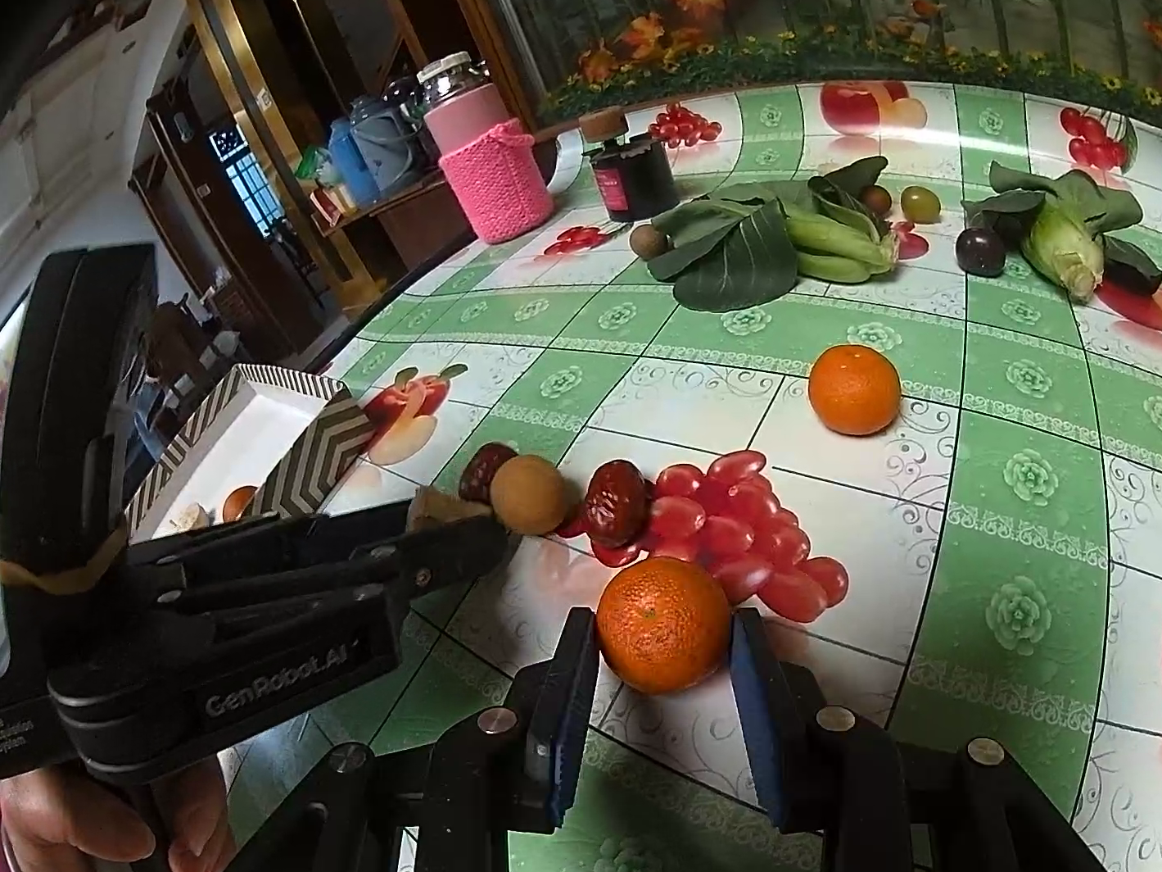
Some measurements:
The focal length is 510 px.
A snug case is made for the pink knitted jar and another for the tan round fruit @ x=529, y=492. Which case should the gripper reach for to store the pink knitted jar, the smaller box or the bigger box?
The bigger box
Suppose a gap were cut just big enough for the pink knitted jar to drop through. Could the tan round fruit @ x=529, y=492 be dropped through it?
Yes
